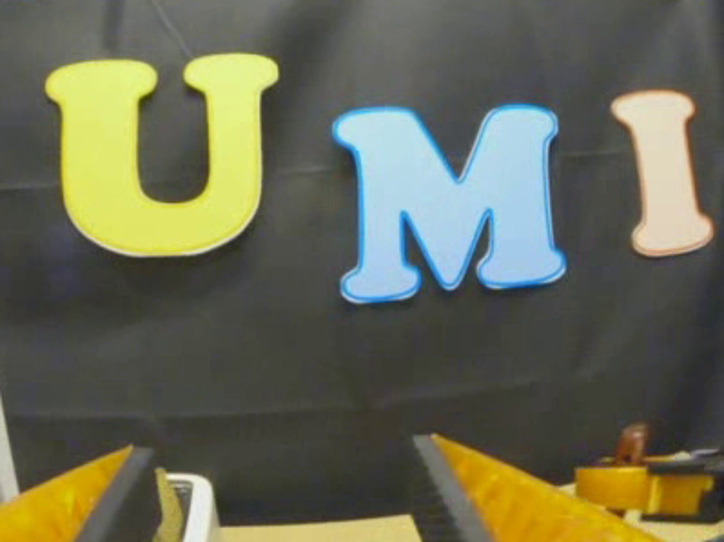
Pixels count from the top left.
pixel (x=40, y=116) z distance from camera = 72 cm
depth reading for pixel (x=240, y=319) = 80 cm
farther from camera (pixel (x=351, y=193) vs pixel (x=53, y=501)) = Pixel (x=351, y=193)
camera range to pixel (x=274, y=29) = 78 cm
